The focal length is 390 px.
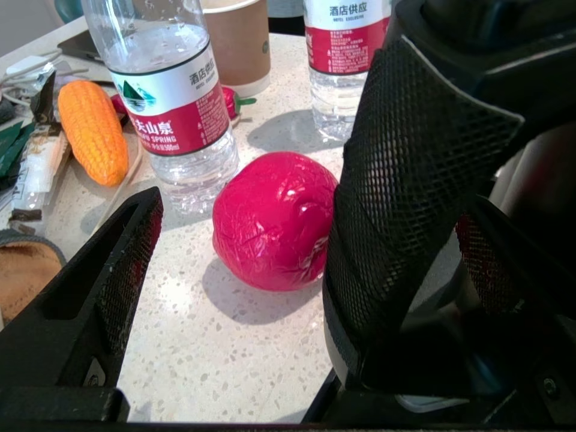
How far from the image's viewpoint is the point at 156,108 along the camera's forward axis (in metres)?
0.225

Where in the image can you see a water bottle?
[170,101]

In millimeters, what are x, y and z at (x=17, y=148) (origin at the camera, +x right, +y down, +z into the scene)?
(-253, -63, 353)

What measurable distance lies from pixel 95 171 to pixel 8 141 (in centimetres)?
12.6

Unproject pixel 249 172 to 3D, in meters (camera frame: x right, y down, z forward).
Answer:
(-0.021, -0.024, 0.215)

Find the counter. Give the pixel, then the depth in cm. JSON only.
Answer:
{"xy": [225, 354], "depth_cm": 21.9}

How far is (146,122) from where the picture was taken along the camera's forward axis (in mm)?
235

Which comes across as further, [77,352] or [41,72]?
[41,72]

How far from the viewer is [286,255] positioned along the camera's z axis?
0.655ft

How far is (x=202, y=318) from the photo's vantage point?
23.6 cm

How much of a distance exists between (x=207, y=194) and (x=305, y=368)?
0.140 m

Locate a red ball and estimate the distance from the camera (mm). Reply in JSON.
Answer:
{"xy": [272, 218], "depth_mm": 200}

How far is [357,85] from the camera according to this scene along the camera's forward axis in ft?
0.995

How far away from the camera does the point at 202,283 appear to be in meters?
0.254

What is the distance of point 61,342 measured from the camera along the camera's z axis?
7.3 cm

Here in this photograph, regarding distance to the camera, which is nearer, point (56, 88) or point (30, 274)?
point (30, 274)

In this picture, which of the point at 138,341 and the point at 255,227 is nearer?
the point at 255,227

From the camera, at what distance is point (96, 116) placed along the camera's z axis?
1.109ft

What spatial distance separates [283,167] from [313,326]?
9.3 centimetres

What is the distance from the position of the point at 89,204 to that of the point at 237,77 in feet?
0.628
